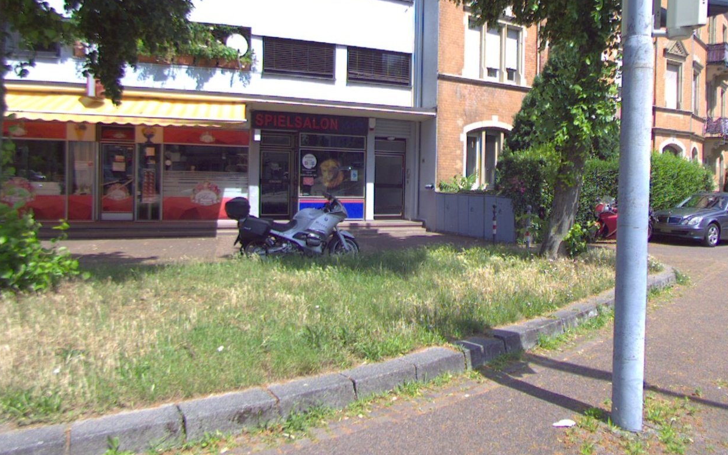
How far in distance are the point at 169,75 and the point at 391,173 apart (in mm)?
7593

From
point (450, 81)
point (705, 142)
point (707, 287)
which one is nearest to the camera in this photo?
point (707, 287)

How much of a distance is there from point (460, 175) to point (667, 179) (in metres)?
6.05

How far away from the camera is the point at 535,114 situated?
9.22 m

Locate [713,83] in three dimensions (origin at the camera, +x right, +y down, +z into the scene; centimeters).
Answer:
(1708, -678, 2682)

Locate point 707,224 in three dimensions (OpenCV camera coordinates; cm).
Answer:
(899, -7, 1456)

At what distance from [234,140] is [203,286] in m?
10.8

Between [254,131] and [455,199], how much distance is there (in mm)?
5906

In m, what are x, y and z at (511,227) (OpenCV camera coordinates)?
(3.66, 0.01, 14.21)

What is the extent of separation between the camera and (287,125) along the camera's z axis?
1717 centimetres

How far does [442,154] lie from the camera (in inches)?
698

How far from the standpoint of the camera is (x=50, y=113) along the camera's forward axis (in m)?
13.5

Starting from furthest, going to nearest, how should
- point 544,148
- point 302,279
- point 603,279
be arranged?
point 544,148 → point 603,279 → point 302,279

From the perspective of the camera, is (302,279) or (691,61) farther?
(691,61)

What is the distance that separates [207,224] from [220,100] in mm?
3243

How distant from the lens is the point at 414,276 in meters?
7.44

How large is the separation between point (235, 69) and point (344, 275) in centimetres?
1109

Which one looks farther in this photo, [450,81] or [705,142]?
[705,142]

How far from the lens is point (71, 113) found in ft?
44.6

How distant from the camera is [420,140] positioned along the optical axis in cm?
1852

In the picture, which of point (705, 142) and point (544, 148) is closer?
point (544, 148)

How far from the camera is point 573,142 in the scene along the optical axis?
15770 mm

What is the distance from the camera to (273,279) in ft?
23.2
